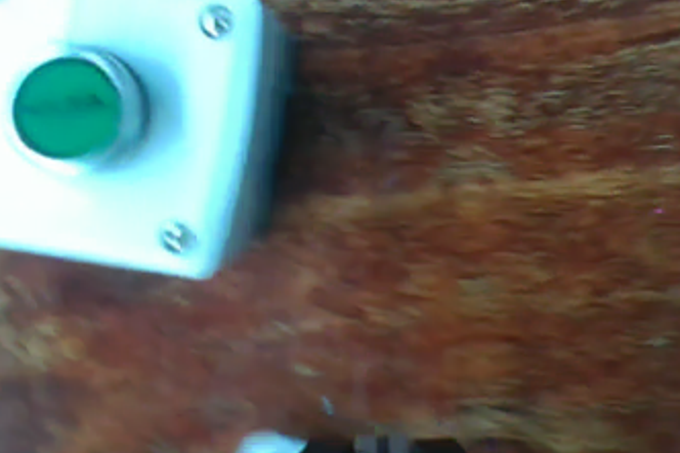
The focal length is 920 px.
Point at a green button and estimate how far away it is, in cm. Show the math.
Location: (66, 101)
Endpoints: (13, 108), (119, 108)
Apparent size = 119 - 13 = 106 px
Actual size: about 2.3 cm
Distance from the camera = focal length * actual size / apparent size = 920 * 2.3 / 106 = 20.0 cm
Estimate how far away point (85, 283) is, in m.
0.29
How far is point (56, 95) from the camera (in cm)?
20.3
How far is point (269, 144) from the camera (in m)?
0.26
